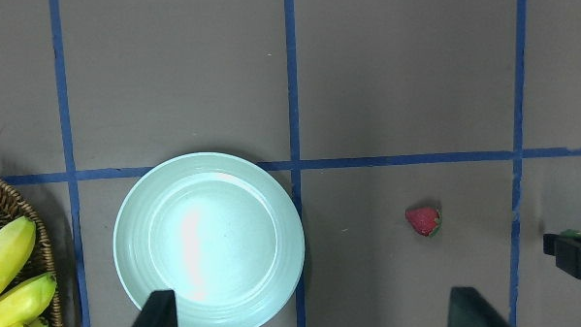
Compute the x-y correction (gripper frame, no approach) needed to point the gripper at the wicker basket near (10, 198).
11.4 in left and 1.3 in down.
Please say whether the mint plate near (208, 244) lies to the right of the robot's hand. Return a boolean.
False
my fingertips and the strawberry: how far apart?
13.4 in.
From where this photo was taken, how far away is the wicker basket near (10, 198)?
17.9 in.
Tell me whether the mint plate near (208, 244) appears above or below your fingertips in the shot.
Above.
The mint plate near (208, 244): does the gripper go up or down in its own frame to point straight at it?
Down.
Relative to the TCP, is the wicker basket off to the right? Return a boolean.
False
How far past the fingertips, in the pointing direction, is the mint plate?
12.4 in.
